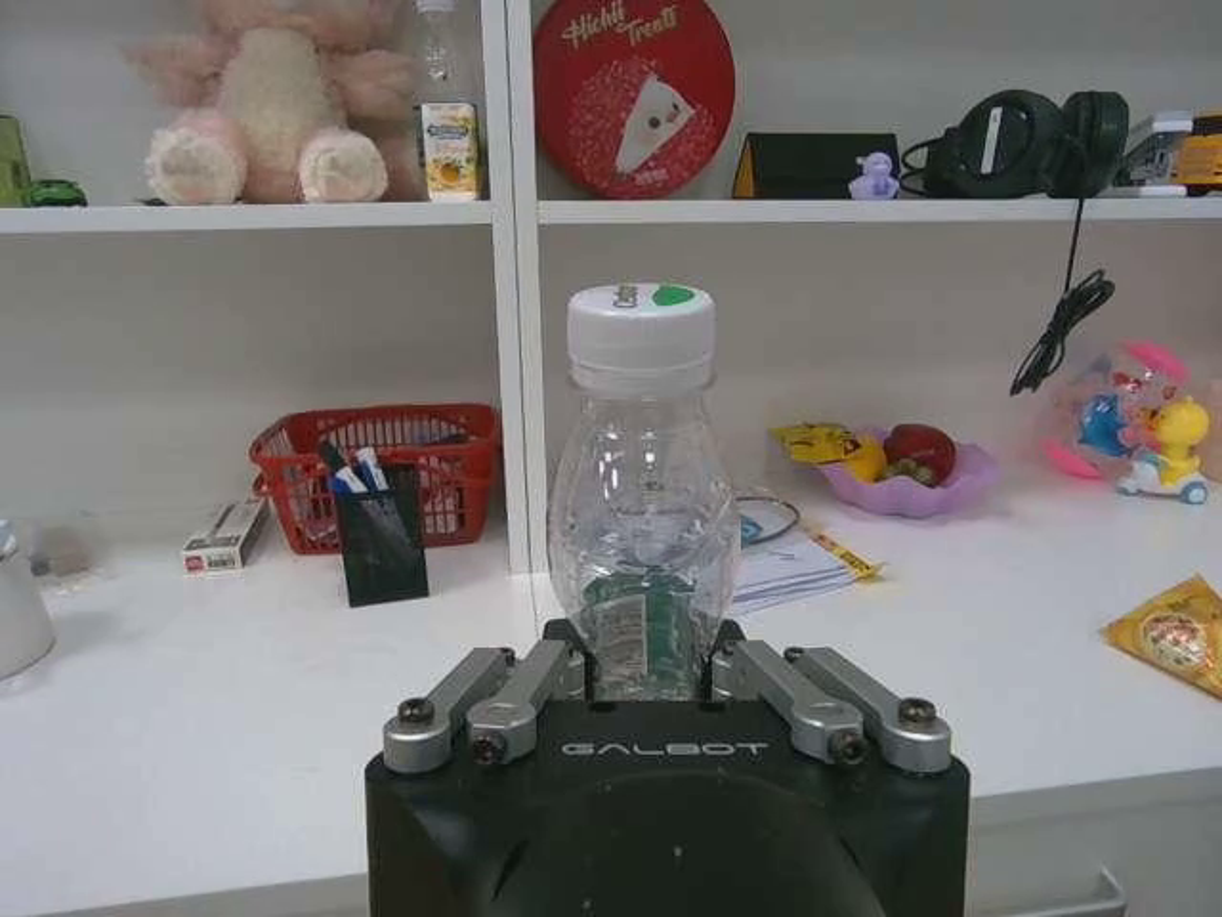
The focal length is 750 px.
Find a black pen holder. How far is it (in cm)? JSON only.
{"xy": [382, 539], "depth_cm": 66.3}
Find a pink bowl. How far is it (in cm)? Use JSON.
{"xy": [898, 474], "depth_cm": 84.3}
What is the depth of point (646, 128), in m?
0.768
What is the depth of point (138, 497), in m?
0.891
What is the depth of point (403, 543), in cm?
67.0
